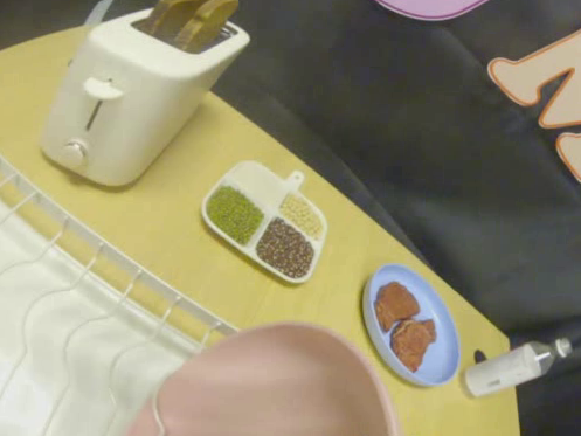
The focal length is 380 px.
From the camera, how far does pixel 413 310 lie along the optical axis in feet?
1.76

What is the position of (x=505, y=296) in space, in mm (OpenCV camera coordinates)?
(486, 193, 755)

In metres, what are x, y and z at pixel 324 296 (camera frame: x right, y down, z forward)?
(0.042, 0.114, 0.478)

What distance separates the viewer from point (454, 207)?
702 mm

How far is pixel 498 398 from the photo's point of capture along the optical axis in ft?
1.82

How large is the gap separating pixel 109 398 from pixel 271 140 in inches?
20.30

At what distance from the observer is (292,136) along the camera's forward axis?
74.2cm

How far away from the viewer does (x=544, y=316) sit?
29.10 inches

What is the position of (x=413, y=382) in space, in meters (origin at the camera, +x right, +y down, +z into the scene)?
(0.156, 0.248, 0.441)

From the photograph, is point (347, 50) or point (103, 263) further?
point (347, 50)

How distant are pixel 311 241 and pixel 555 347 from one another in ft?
1.36

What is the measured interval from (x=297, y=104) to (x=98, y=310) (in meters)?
0.55

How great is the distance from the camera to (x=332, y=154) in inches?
29.02

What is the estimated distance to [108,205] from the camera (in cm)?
38.1

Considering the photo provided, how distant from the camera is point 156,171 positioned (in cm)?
45.3

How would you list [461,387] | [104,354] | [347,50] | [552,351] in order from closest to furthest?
[104,354]
[552,351]
[461,387]
[347,50]

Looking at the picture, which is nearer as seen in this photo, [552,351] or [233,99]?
[552,351]

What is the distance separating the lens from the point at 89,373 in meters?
0.24

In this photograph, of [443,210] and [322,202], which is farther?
[443,210]

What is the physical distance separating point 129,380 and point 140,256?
147mm

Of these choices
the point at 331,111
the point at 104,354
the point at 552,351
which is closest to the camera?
the point at 104,354

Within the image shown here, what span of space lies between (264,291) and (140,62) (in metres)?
0.31

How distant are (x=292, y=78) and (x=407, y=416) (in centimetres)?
66.4
